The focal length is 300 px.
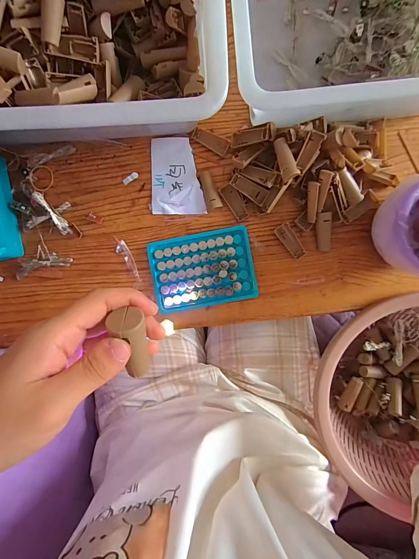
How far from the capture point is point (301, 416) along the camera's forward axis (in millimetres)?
422

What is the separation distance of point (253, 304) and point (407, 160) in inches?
10.70

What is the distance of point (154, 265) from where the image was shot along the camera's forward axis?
386 mm

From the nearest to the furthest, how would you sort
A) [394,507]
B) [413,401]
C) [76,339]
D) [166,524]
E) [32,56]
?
[76,339]
[166,524]
[32,56]
[394,507]
[413,401]

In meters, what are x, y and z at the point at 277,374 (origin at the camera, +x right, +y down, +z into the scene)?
(0.095, 0.133, 0.425)

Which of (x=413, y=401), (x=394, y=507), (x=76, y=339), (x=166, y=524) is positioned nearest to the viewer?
(x=76, y=339)

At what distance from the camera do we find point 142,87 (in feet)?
1.00

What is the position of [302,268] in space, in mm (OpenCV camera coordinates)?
(123, -15, 395)

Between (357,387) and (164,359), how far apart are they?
28.4 centimetres

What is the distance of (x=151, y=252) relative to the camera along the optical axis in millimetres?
385

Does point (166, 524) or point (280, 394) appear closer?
point (166, 524)

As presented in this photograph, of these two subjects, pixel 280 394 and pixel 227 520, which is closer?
pixel 227 520

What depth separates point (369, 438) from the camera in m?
0.47

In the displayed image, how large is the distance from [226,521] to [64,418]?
194mm

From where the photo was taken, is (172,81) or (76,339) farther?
(172,81)

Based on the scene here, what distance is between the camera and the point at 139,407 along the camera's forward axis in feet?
1.36

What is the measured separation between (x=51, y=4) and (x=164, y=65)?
106 mm

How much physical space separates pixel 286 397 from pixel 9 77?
19.01 inches

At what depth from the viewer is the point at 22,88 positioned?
0.927 ft

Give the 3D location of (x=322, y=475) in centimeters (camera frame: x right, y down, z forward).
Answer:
(14.5, 25.2, 39.3)

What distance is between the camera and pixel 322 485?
38.8 cm

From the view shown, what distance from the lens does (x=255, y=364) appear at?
0.43 m

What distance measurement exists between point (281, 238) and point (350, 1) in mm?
302
